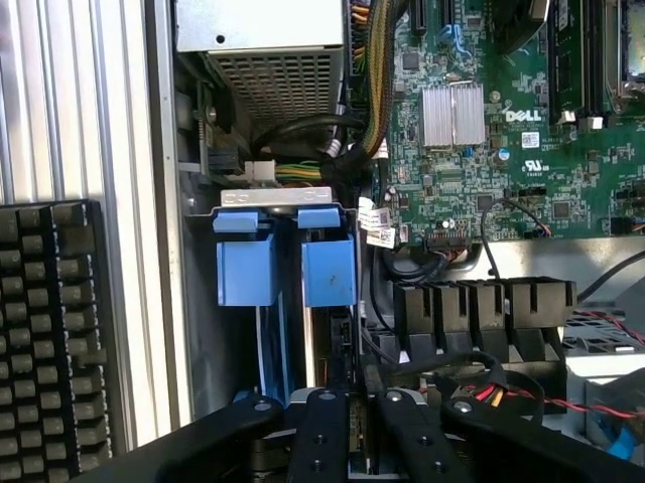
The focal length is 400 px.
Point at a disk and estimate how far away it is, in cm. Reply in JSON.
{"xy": [331, 272], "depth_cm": 16.1}
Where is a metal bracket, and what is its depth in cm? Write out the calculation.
Location: (271, 196)
Opposite edges: (221, 199), (331, 196)
Apparent size = sqrt((331 - 221)^2 + (199 - 196)^2) = 110 px
True size ≈ 4.4 cm
Distance from the camera = focal length * true size / apparent size = 400 * 4.4 / 110 = 16.0 cm
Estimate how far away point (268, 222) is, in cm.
16.8
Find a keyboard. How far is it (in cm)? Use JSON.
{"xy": [51, 332], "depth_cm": 29.1}
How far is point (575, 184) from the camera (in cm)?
29.7
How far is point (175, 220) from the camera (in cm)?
14.7
